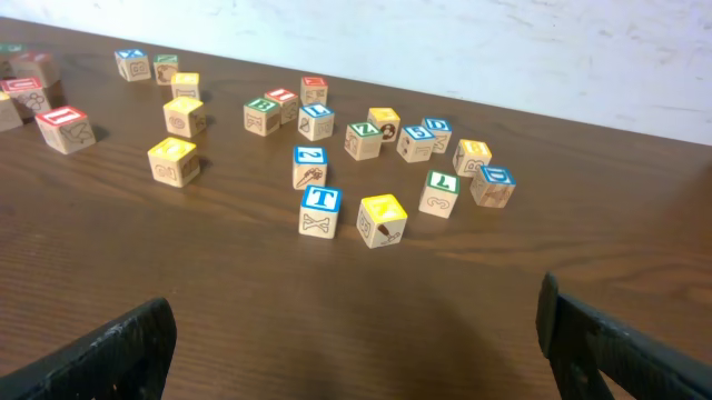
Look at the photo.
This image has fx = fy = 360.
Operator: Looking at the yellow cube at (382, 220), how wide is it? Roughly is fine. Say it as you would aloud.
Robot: Four centimetres
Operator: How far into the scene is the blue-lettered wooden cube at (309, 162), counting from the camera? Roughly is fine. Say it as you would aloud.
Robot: Thirty-three centimetres
